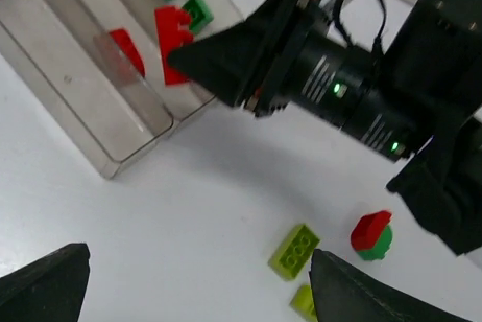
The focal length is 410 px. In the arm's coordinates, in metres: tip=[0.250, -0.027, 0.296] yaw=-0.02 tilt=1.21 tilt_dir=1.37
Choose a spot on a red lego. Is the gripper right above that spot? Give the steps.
Red lego: at (367, 231)
Where the gripper would land: (86, 301)
Gap right in the image: about 0.332 m
Gap up in the image: about 0.097 m
Image right, in the arm's axes = (cos(yaw), sin(yaw)) = (cos(-0.02), sin(-0.02)) = (1.000, -0.020)
Image up, in the arm's axes = (-sin(yaw), cos(yaw)) = (0.020, 1.000)
Move = gap right * image right + gap up * image up = 0.332 * (1.000, -0.020) + 0.097 * (0.020, 1.000) = (0.334, 0.090) m
Target = tip + move = (0.250, -0.027) + (0.334, 0.090) = (0.584, 0.063) m
Length of the move = sqrt(0.334^2 + 0.090^2) = 0.346 m
Lined up (within 0.02 m)? 0.346 >= 0.02, so no
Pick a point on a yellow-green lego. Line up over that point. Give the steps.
Yellow-green lego: at (291, 255)
Where the gripper would land: (86, 301)
Gap right in the image: about 0.224 m
Gap up in the image: about 0.059 m
Image right, in the arm's axes = (cos(yaw), sin(yaw)) = (cos(-0.02), sin(-0.02)) = (1.000, -0.020)
Image up, in the arm's axes = (-sin(yaw), cos(yaw)) = (0.020, 1.000)
Move = gap right * image right + gap up * image up = 0.224 * (1.000, -0.020) + 0.059 * (0.020, 1.000) = (0.225, 0.055) m
Target = tip + move = (0.250, -0.027) + (0.225, 0.055) = (0.475, 0.028) m
Length of the move = sqrt(0.225^2 + 0.055^2) = 0.232 m
Lined up before moving (within 0.02 m)? 0.232 >= 0.02, so no
